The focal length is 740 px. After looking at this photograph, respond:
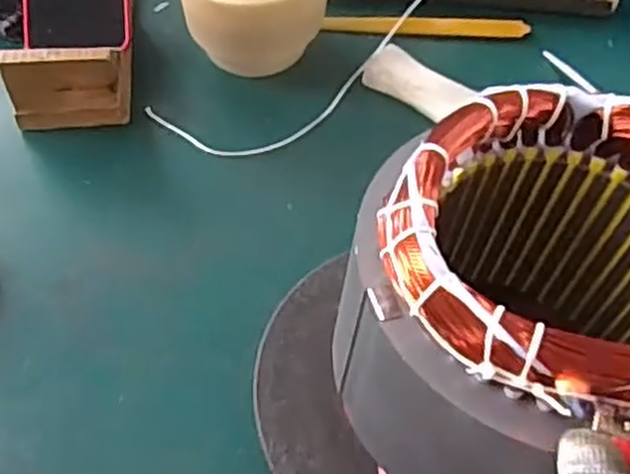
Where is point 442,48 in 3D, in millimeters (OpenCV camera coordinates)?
(97, -148, 593)

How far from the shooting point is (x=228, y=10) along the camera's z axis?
0.481m

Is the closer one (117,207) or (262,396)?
(262,396)

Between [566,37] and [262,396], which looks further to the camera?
[566,37]

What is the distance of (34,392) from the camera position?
41.0cm

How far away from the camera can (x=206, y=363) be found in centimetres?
42.7

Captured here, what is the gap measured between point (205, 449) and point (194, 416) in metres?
0.019

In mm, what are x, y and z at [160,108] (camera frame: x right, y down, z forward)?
(-117, -97, 539)

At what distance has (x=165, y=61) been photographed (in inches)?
22.44

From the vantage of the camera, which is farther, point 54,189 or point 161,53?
point 161,53

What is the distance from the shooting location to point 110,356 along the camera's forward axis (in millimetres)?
424

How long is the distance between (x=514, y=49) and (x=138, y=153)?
29.9 cm

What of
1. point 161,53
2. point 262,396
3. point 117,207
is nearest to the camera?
point 262,396

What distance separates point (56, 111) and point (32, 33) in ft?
0.247

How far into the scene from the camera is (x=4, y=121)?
1.713ft

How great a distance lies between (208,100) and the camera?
0.547 meters

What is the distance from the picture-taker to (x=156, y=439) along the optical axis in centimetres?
40.0

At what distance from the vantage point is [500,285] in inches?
16.69

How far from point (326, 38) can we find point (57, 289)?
0.289 meters

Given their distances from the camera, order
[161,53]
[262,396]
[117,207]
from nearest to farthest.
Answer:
1. [262,396]
2. [117,207]
3. [161,53]

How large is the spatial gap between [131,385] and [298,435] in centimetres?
9.9

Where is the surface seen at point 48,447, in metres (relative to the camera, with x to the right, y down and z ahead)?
(-0.146, 0.115, 0.392)

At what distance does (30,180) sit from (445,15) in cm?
34.6
